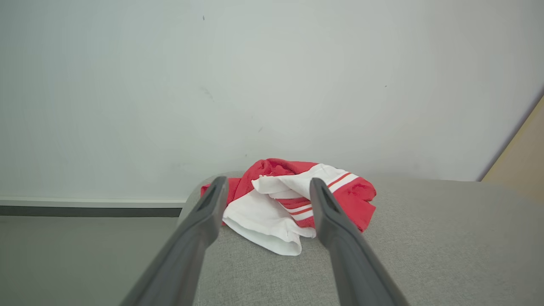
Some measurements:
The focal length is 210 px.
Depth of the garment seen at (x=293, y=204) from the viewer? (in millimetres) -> 272 millimetres
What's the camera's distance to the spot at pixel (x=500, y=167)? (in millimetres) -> 866 millimetres
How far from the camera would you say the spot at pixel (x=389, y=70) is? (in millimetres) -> 622 millimetres
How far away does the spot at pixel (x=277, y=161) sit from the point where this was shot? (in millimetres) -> 369 millimetres
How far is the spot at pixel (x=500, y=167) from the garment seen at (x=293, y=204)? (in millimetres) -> 1154 millimetres
